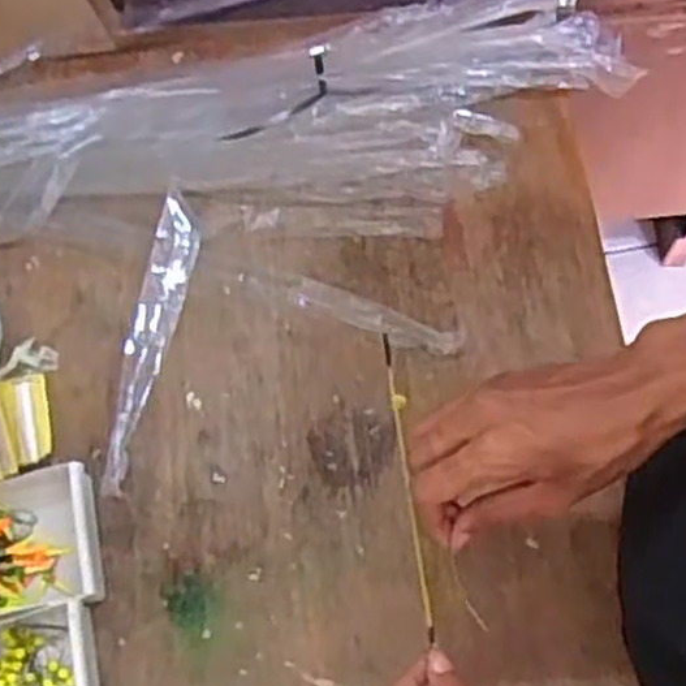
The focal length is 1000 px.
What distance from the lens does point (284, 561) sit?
2.076 ft

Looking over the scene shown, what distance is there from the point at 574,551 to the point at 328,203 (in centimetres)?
28.5

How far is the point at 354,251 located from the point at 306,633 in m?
0.253

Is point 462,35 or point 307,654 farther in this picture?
point 462,35

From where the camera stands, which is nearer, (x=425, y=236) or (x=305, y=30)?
(x=425, y=236)

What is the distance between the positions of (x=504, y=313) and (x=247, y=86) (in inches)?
8.97

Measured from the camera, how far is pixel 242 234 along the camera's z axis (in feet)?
2.282

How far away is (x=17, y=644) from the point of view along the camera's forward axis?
0.630 m

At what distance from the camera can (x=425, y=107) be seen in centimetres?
69.9

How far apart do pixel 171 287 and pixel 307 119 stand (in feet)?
0.470

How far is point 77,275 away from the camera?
70.5 centimetres

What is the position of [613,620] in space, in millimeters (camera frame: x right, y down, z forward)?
(169, 174, 604)

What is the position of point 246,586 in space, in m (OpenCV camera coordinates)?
(-0.059, 0.152, 0.630)

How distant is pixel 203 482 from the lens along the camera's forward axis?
655 mm

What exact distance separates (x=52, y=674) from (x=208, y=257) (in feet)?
0.915

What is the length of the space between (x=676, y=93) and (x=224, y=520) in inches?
24.68

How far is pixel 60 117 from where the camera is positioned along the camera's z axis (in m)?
0.671

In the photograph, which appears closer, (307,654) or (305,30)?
(307,654)

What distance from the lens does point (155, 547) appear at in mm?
644

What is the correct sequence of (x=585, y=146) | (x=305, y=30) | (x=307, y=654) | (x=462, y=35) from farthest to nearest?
(x=585, y=146)
(x=305, y=30)
(x=462, y=35)
(x=307, y=654)

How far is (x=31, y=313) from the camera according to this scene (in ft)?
2.292

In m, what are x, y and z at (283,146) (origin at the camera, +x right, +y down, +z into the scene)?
(-0.038, -0.130, 0.679)

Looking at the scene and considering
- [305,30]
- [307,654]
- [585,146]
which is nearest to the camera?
[307,654]
